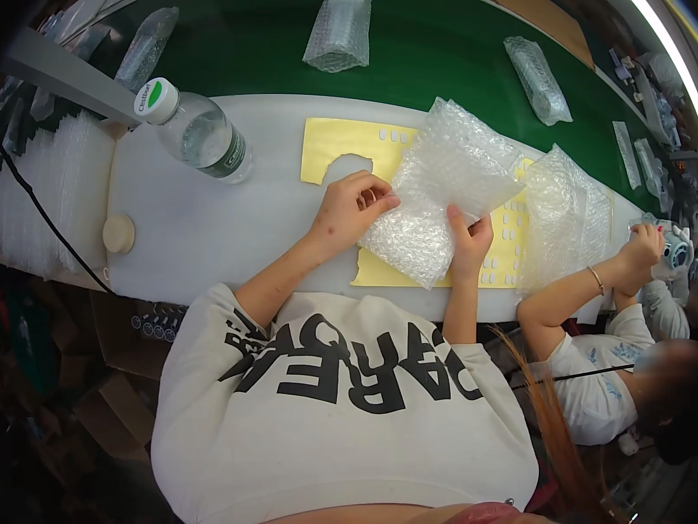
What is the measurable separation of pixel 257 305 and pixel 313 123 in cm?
25.9

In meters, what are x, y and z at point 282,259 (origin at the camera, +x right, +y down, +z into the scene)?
(-0.079, -0.003, 0.316)

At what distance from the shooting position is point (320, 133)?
346 mm

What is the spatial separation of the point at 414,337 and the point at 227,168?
0.926ft

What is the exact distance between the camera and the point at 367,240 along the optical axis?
13.08 inches

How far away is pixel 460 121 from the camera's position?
25.9 centimetres

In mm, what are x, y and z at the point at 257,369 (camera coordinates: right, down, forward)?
(-82, 95, 214)

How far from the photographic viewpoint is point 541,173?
325 mm

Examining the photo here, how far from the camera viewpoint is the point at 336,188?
0.29m

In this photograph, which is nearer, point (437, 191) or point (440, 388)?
point (440, 388)

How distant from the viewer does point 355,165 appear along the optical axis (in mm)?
359

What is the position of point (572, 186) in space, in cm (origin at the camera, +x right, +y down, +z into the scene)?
(46.0, -15.9, 39.4)

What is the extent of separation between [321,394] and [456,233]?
0.26 m

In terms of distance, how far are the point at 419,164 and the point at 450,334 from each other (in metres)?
0.26

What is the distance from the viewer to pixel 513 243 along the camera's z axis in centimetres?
39.7

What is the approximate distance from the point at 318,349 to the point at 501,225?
1.148ft

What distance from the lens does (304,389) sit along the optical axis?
195 mm

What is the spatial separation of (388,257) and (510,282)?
249 millimetres

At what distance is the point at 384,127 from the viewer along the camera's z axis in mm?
351
